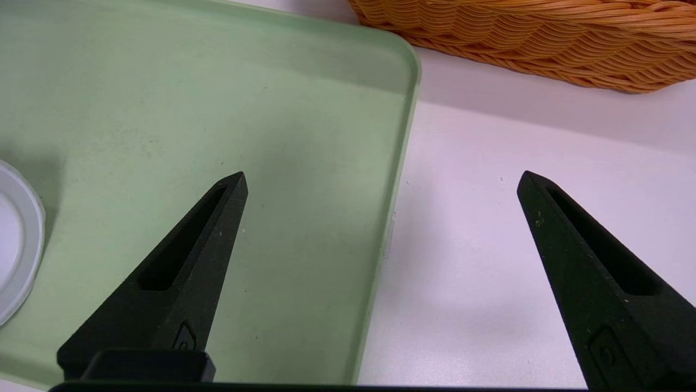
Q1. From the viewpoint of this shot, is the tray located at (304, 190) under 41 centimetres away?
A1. Yes.

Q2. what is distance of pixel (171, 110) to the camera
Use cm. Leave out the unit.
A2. 24.7

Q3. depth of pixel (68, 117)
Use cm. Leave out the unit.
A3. 24.5

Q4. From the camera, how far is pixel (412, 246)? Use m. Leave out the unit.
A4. 0.218

